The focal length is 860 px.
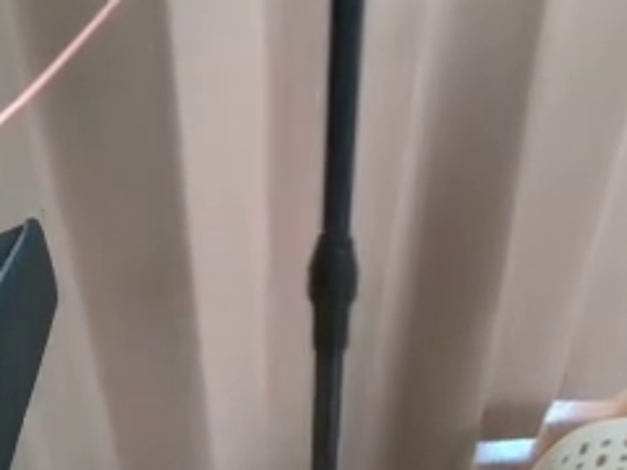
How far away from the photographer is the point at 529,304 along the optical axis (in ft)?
3.96

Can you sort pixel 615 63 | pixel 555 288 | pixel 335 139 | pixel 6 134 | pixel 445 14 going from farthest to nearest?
pixel 555 288, pixel 615 63, pixel 445 14, pixel 6 134, pixel 335 139

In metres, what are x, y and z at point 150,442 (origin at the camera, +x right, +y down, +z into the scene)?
(-0.195, 0.249, 1.009)

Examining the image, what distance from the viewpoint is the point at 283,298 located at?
100.0cm

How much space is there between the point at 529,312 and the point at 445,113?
0.42 metres

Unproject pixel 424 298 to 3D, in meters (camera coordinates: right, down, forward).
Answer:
(0.143, 0.083, 1.091)

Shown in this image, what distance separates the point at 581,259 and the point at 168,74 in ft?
2.38

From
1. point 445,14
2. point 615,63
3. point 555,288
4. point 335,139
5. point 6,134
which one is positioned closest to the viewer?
point 335,139

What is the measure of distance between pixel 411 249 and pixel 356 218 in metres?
0.10

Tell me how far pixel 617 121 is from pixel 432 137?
28.8 centimetres

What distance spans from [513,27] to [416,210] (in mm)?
219

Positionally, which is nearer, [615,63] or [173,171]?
[173,171]

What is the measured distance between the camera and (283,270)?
3.189 feet

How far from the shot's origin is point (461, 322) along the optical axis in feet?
3.69

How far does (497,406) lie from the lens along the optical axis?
1.34 m

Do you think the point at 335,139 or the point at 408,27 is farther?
the point at 408,27

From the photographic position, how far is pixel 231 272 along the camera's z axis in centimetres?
89.6

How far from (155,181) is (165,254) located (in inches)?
3.27

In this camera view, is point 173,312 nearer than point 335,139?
No

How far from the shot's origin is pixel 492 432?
1.38 meters

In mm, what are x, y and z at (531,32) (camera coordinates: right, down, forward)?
(222, -205, 878)

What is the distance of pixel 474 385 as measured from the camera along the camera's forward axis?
1.19 metres

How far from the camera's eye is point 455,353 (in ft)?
3.80
